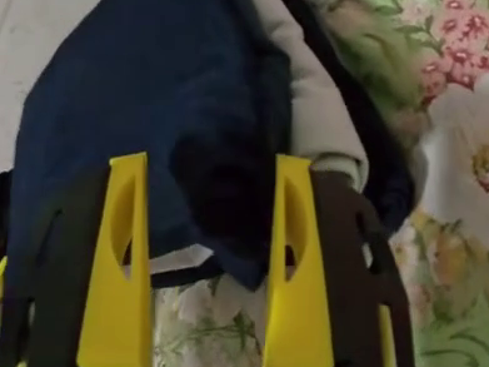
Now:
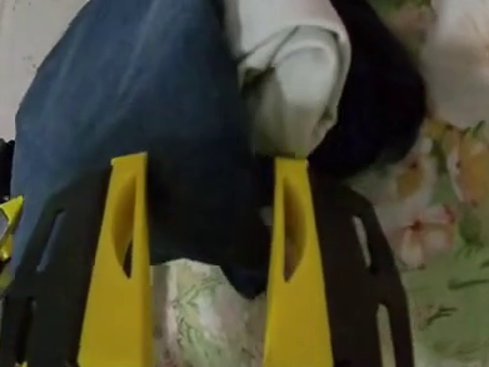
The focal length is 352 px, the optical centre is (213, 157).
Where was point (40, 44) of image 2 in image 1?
[32, 70]
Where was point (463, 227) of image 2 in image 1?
[436, 306]
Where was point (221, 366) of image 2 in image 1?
out of view
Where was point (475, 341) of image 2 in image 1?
out of view
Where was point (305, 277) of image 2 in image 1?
on the gripper
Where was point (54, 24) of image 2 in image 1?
[49, 52]
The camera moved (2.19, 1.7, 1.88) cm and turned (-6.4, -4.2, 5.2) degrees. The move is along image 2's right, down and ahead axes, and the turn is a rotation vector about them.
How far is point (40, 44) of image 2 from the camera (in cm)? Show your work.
In image 1: (32, 70)
Lens distortion: too large to triangulate
Depth ≈ 107.9 cm
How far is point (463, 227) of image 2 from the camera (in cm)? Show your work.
In image 1: (436, 306)
Lens distortion: too large to triangulate
Depth ≈ 11.8 cm
